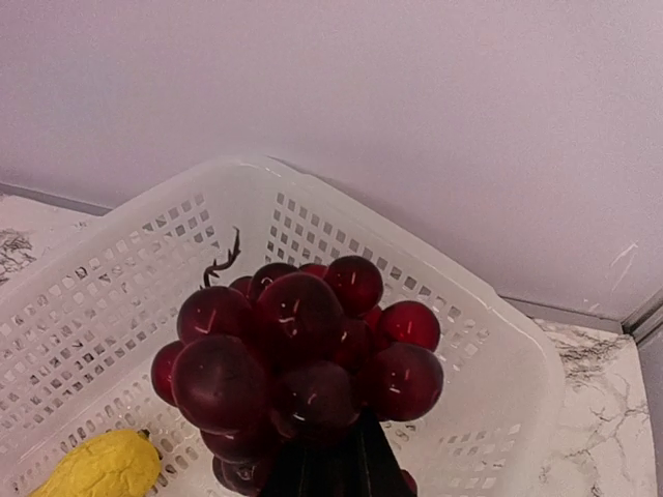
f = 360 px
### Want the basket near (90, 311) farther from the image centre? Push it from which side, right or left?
Right.

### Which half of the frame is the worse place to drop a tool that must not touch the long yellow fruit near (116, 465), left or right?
Left.

